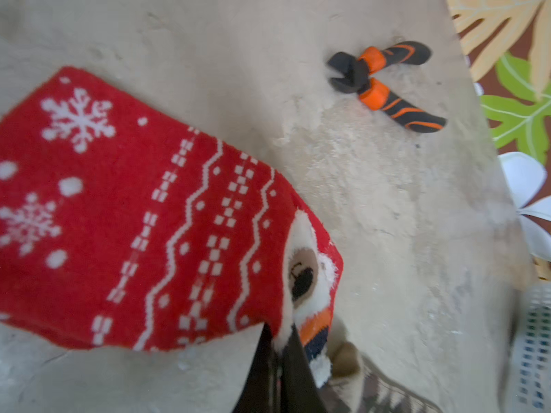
Query: Of the spot at 463,274 and the spot at 513,238, which lies nearer to the camera?
Result: The spot at 463,274 is closer to the camera.
Query: Who's closer to the camera, the spot at 527,295 or the spot at 206,209?
Result: The spot at 206,209 is closest.
Query: Identify whichever of the spot at 481,106 and the spot at 492,294 lies farther from the camera.
Result: The spot at 481,106 is more distant.
Query: Give me the depth of the spot at 401,200. I need it in centimetres.
Result: It's roughly 22.0 centimetres from the lens.
Query: what is distance between the spot at 481,106 and the spot at 401,200
I need it in centimetres.
Result: approx 30.3 centimetres
